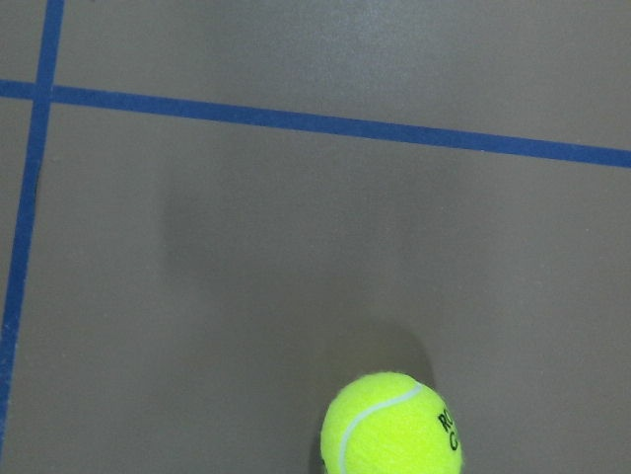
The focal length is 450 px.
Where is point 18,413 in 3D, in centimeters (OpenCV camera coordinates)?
(-17.1, 10.2, 26.1)

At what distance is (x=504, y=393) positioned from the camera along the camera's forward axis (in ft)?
0.879

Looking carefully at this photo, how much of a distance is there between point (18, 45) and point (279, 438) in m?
0.274

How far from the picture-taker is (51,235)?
0.262 metres

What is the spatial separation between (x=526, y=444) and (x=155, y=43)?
32.0 centimetres

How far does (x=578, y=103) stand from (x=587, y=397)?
17.5 centimetres

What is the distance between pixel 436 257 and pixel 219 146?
0.142 m

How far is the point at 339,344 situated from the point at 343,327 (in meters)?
0.010

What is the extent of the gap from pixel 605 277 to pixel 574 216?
0.041m

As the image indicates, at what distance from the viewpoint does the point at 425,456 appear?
20.0 cm

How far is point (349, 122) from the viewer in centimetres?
26.6

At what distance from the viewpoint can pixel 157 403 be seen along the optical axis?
0.863ft

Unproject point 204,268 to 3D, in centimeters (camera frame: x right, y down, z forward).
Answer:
(-6.4, 1.9, 26.4)

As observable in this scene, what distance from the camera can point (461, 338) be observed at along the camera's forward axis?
0.877ft

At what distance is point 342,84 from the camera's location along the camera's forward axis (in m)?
0.266

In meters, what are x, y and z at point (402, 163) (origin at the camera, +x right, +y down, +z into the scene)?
(0.051, -0.042, 0.267)

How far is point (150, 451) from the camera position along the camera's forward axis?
26.3 cm

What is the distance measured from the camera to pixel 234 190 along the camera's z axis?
26.4 cm
